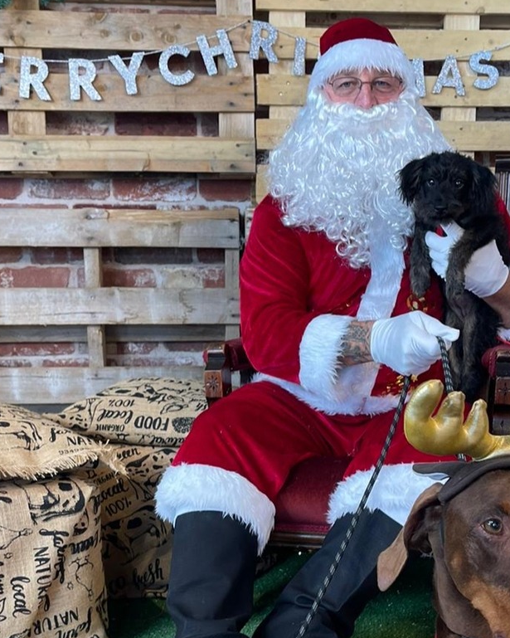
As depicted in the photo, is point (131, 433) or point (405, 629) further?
point (131, 433)

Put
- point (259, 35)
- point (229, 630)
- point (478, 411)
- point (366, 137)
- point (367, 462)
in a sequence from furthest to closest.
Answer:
point (259, 35) > point (366, 137) > point (367, 462) > point (229, 630) > point (478, 411)

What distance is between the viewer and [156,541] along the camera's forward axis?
215 centimetres

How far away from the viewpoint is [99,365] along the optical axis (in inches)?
118

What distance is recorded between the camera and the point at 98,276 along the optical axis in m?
2.97

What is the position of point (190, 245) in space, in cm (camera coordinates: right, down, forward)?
(-24, -27, 296)

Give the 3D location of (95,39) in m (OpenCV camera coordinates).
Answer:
(-0.56, -0.98, 2.92)

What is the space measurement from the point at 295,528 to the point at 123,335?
150cm

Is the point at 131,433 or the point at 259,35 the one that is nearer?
the point at 131,433

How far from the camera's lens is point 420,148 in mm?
1983

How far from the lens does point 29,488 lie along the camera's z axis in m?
1.83

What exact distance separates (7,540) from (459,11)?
2407 mm

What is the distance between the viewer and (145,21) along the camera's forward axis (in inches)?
115

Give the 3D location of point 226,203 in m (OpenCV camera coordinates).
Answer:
(-0.11, -0.43, 3.07)

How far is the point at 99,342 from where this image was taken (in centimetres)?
298

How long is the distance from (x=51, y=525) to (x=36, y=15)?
1.92m

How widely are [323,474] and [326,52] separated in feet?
3.75

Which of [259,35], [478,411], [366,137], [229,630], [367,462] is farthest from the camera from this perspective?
[259,35]

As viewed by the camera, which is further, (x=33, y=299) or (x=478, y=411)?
(x=33, y=299)

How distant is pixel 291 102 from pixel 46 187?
0.97 metres

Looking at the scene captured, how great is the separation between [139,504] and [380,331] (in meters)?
0.96

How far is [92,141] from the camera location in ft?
9.76

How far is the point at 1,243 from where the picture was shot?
296 cm
